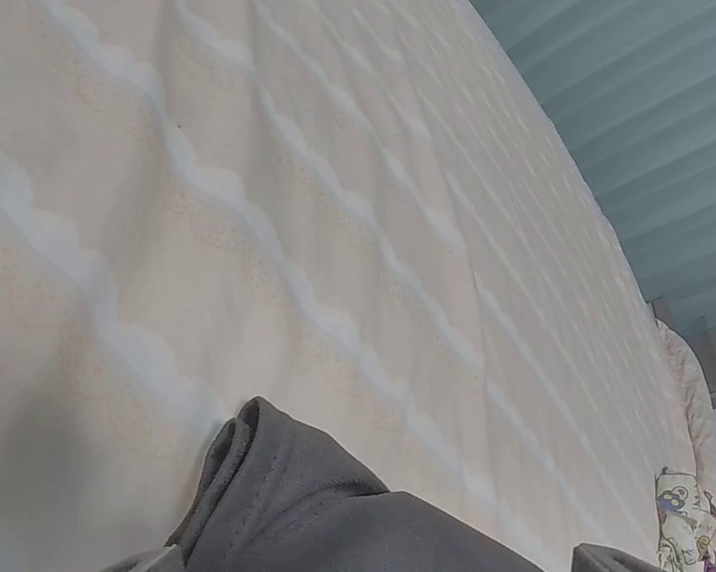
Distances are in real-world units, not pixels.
distance from point (679, 433) to point (153, 209) is roughly 50 inches
Point (153, 209) is more remote from the camera than point (47, 565) by 3 inches.
From the camera's viewpoint, the farther of point (246, 411) and point (679, 433) is point (679, 433).
